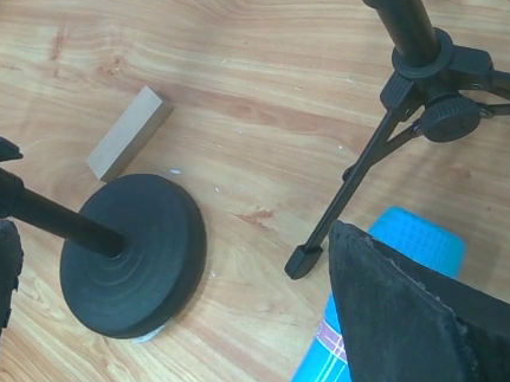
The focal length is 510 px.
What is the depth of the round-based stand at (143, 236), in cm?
32.3
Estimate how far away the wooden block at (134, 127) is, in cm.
38.2
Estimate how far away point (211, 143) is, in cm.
34.1
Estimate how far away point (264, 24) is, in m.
0.34
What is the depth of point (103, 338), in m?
0.35
